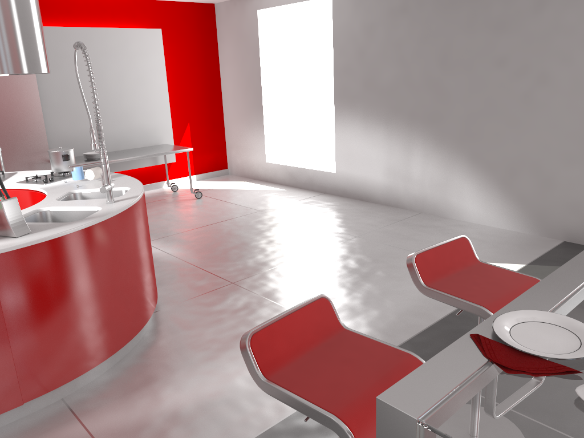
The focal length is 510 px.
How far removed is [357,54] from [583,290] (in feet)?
16.2

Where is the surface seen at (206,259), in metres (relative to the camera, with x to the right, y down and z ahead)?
(-0.77, 0.36, 4.52)

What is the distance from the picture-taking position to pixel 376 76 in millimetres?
5705

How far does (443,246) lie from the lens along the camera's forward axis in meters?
2.17

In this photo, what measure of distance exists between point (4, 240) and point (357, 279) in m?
2.47

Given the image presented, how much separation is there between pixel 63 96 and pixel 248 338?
5.61 meters

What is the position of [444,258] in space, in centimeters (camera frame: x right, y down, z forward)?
(65, 17, 214)

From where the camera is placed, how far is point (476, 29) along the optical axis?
4.74 meters

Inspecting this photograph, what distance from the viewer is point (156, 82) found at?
6866 millimetres

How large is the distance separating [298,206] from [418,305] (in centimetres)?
287

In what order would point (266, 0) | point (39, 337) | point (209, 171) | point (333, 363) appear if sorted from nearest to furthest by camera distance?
1. point (333, 363)
2. point (39, 337)
3. point (266, 0)
4. point (209, 171)

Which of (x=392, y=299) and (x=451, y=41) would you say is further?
(x=451, y=41)

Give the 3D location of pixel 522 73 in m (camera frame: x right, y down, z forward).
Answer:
(2.06, -1.30, 4.53)

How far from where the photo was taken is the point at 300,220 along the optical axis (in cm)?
558

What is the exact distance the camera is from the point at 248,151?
7778 millimetres

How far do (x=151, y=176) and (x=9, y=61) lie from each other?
3.97m

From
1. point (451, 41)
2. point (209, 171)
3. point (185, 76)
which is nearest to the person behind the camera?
point (451, 41)

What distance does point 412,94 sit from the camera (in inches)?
213

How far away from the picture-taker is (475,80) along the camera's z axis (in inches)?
191

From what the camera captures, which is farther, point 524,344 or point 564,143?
point 564,143

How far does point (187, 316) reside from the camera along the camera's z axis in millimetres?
3480

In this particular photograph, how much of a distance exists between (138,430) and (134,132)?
16.7 feet

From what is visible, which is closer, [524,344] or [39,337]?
[524,344]
